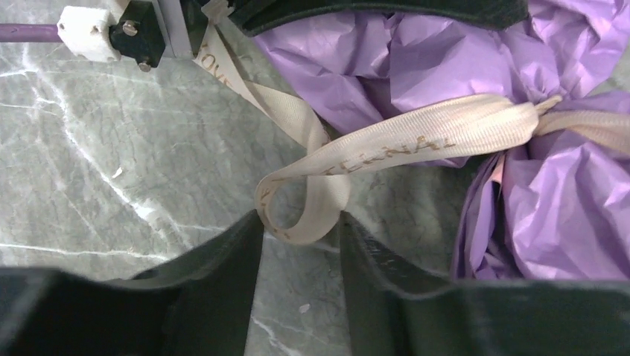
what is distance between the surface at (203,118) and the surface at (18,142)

5.5 inches.

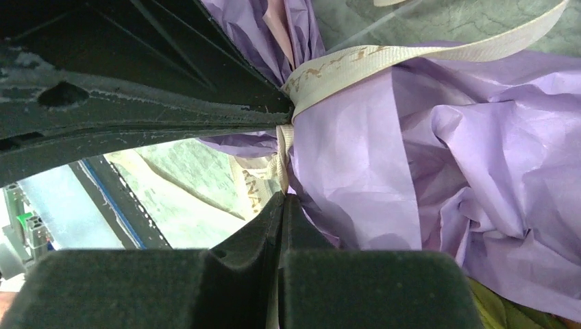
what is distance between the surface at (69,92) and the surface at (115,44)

1.1 inches.

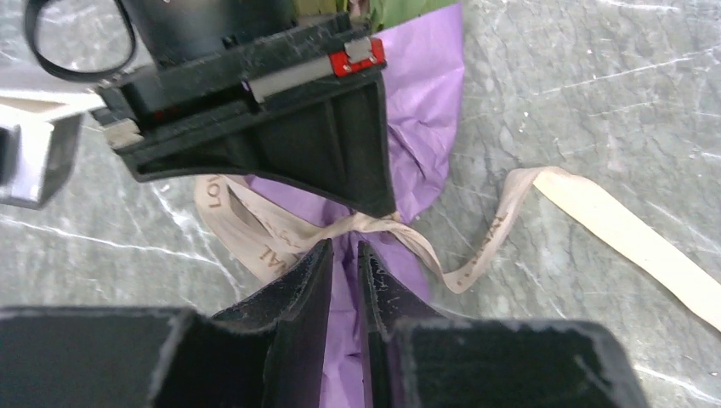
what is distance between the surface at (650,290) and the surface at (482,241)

3.6 inches.

